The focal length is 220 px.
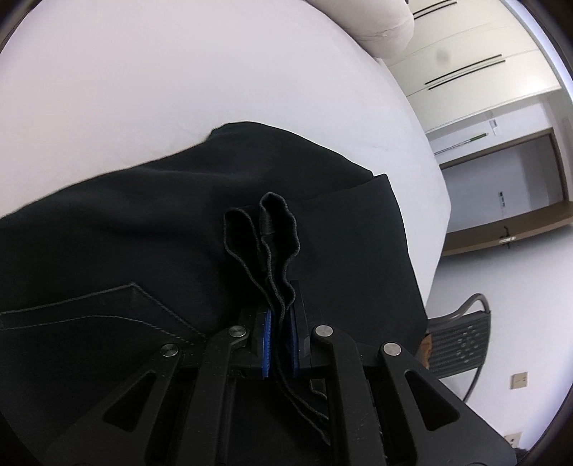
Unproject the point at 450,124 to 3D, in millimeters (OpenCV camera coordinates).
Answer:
(1817, -1134, 1636)

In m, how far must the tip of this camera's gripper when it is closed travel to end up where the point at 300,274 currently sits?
0.017

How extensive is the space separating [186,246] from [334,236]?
0.108 m

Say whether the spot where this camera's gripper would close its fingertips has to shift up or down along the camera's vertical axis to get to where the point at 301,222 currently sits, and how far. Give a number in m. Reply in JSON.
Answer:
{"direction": "up", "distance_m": 0.041}

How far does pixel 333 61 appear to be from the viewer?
35.3 cm

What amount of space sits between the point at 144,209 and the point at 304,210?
10.2 cm

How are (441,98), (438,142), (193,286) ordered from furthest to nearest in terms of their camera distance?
(438,142) > (441,98) > (193,286)

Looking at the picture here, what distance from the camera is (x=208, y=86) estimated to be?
5.71 inches

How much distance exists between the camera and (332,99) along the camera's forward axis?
280mm

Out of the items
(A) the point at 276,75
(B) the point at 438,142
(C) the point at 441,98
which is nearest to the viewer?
(A) the point at 276,75

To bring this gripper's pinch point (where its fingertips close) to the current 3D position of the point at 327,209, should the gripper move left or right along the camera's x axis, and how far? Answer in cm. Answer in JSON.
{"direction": "right", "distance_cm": 3.7}

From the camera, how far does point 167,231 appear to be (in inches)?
3.76

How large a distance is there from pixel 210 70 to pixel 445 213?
3.203 ft

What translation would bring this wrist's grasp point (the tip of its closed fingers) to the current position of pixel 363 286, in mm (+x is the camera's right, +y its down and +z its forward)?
(70, 11, 42)

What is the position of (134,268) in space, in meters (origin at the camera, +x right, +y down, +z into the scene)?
(-0.068, 0.017, 0.086)

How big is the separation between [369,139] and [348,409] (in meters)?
0.374

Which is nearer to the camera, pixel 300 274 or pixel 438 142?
pixel 300 274

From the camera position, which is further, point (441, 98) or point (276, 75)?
point (441, 98)

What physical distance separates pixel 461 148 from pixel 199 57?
2.929 metres

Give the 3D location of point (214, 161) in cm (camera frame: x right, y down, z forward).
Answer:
(-3.8, -4.0, 12.2)

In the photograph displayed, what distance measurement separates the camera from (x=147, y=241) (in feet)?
0.297

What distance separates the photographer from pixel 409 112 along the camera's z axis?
2.899 ft

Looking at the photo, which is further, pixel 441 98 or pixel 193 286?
pixel 441 98

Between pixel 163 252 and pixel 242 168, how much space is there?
0.069 metres

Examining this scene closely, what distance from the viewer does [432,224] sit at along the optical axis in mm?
516

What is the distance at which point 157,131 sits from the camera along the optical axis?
0.373 feet

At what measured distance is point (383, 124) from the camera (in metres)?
0.425
